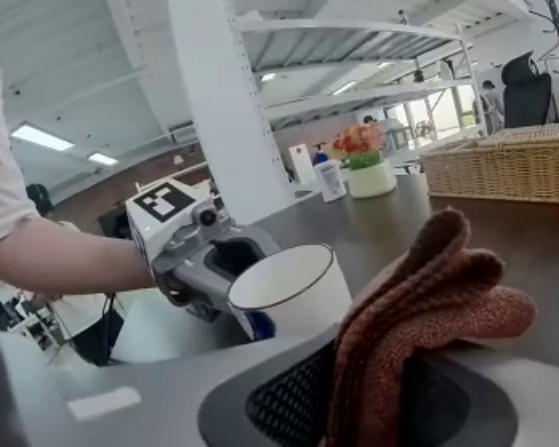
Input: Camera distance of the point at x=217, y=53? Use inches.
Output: 34.5 in
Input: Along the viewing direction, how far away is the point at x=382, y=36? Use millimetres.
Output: 1324 mm
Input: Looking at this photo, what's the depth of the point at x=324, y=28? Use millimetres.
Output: 1083 mm
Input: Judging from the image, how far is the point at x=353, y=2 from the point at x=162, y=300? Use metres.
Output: 3.677 m
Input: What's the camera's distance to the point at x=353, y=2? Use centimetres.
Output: 233.9 cm
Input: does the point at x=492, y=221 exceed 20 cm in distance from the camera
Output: Yes
